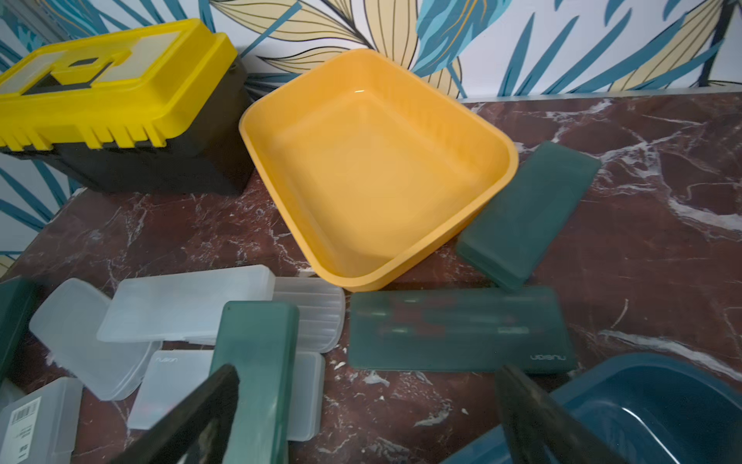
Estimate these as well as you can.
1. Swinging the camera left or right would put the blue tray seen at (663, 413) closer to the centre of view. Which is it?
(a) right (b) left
(a) right
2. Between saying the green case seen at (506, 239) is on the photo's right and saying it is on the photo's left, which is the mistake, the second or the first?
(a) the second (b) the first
(a) the second
